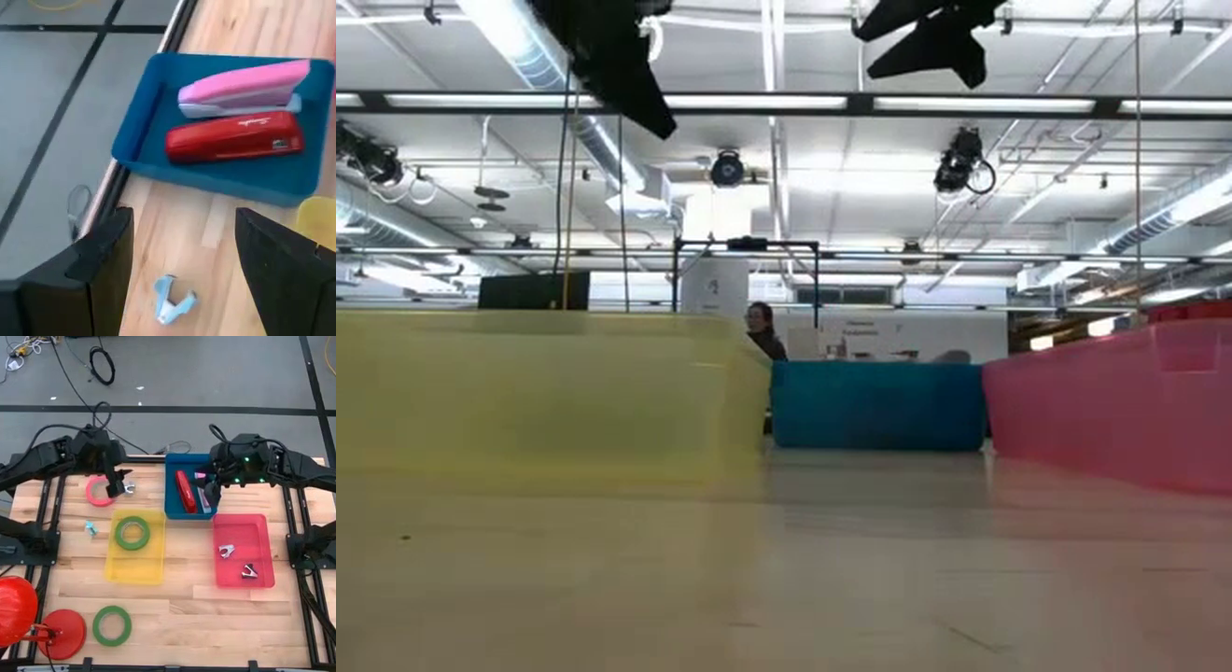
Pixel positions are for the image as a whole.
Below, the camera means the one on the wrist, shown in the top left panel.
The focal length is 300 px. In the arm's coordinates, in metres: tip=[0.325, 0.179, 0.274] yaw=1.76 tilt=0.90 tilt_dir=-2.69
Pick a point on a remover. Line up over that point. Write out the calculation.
Remover: at (165, 311)
Spot straight below the gripper: (246, 302)
Offset right in the picture ≈ -0.092 m
Offset up in the picture ≈ -0.008 m
Picture right, in the arm's axes = (cos(yaw), sin(yaw)) = (cos(1.76), sin(1.76)) = (-0.188, 0.982)
Picture up, in the arm's axes = (-sin(yaw), cos(yaw)) = (-0.982, -0.188)
Move = offset right × picture right + offset up × picture up = -0.092 × (-0.188, 0.982) + (-0.008) × (-0.982, -0.188) = (0.025, -0.089) m
New position = tip + move = (0.325, 0.179) + (0.025, -0.089) = (0.350, 0.090) m
Distance to move = √(0.025² + (-0.089)²) = 0.092 m
Lined up before the move (within 0.02 m)? 0.092 ≥ 0.02, so no
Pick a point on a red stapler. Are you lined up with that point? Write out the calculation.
Red stapler: at (237, 138)
Spot straight below the gripper: (246, 302)
Offset right in the picture ≈ 0.019 m, after correcting for the viewing angle (in raw pixels, the point is left of the landing spot)
Offset up in the picture ≈ 0.183 m
Picture right, in the arm's axes = (cos(yaw), sin(yaw)) = (cos(1.76), sin(1.76)) = (-0.188, 0.982)
Picture up, in the arm's axes = (-sin(yaw), cos(yaw)) = (-0.982, -0.188)
Move = offset right × picture right + offset up × picture up = 0.019 × (-0.188, 0.982) + 0.183 × (-0.982, -0.188) = (-0.183, -0.016) m
New position = tip + move = (0.325, 0.179) + (-0.183, -0.016) = (0.142, 0.163) m
Distance to move = √((-0.183)² + (-0.016)²) = 0.184 m
Lined up (within 0.02 m)? 0.184 ≥ 0.02, so no
